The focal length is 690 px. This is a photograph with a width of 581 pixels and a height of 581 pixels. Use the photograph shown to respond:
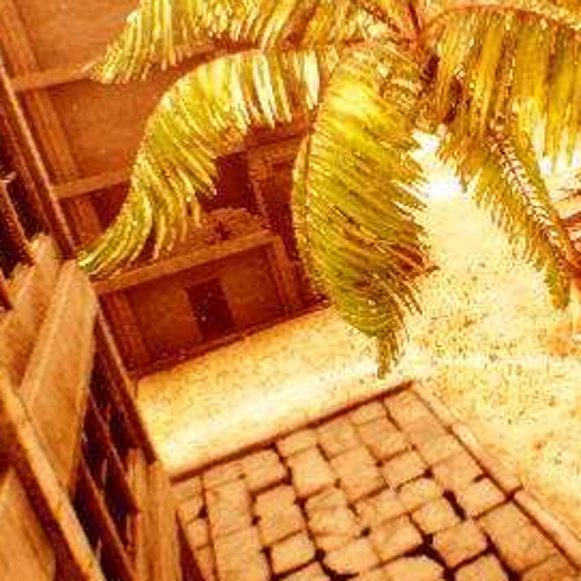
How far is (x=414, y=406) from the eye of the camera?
51.6ft

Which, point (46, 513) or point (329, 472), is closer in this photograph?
point (46, 513)

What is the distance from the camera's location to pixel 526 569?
10448 millimetres

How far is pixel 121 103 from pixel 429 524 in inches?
603

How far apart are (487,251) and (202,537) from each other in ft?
51.0

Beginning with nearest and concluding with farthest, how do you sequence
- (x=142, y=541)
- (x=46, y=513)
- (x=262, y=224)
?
(x=46, y=513)
(x=142, y=541)
(x=262, y=224)

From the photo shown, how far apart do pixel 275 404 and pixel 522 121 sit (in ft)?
42.7

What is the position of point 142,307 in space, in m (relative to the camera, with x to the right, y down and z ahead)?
(-4.34, 0.43, 23.46)

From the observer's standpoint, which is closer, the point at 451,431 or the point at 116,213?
the point at 451,431

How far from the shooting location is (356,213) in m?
6.46

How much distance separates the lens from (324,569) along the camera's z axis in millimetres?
12117

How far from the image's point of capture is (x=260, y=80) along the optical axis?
27.3 feet

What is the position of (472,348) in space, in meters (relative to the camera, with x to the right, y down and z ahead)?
(5.09, 1.58, 18.45)

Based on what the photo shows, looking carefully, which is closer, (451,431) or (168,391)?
(451,431)

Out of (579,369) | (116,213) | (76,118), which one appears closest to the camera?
(579,369)

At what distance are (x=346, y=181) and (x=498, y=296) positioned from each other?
15648mm

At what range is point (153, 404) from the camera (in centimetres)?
2178

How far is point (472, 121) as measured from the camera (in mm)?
6778

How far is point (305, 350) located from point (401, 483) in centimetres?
858

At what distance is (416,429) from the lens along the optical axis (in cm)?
1484

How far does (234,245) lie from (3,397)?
18702 millimetres

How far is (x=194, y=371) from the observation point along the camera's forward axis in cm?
2295

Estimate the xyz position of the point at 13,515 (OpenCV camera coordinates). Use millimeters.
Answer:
(-1397, 1178, 4228)
